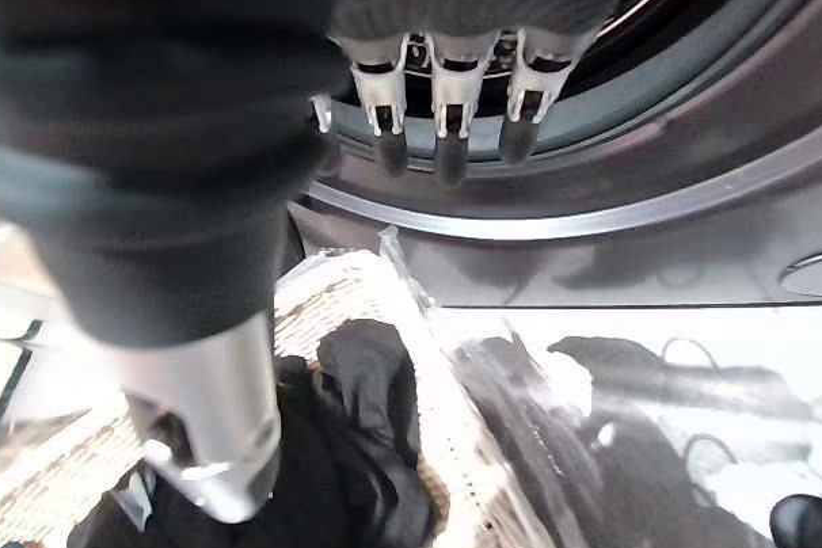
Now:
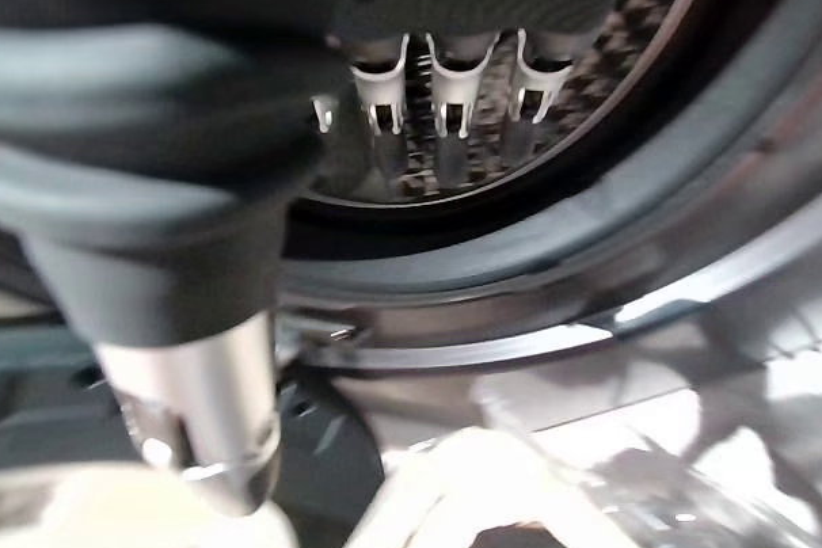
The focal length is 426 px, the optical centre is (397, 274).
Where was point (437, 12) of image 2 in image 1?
on the gripper
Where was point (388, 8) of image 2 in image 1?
on the gripper
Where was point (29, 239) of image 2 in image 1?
on the gripper
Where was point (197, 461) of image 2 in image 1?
on the gripper
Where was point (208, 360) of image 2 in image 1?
on the gripper
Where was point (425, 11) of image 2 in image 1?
on the gripper
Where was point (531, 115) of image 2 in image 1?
on the gripper
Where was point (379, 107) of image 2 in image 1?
on the gripper
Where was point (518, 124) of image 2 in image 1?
on the gripper
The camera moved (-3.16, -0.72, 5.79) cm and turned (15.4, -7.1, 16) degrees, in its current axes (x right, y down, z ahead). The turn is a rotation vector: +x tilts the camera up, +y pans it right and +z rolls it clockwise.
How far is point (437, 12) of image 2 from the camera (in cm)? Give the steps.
Match in image 1: it moves with the camera, so can't triangulate
Estimated depth ≈ 6.4 cm
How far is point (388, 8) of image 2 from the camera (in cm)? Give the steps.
Match in image 1: it moves with the camera, so can't triangulate
Estimated depth ≈ 6.2 cm
